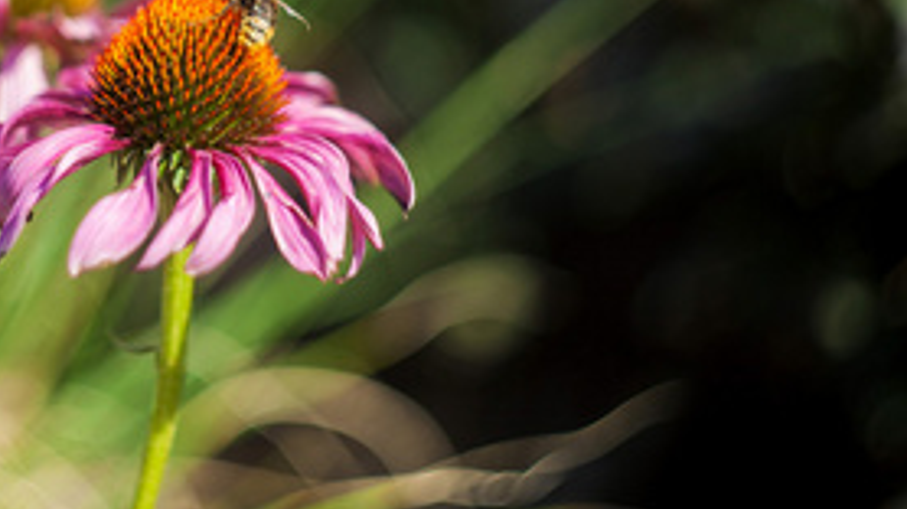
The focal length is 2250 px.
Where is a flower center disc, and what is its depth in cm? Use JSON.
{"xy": [187, 76], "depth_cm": 38.6}
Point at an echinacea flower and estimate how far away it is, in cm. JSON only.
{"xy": [194, 148], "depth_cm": 38.9}
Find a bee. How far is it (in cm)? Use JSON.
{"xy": [256, 8], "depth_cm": 40.7}
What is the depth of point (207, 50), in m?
0.394
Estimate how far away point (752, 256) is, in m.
0.611
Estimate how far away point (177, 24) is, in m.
0.400
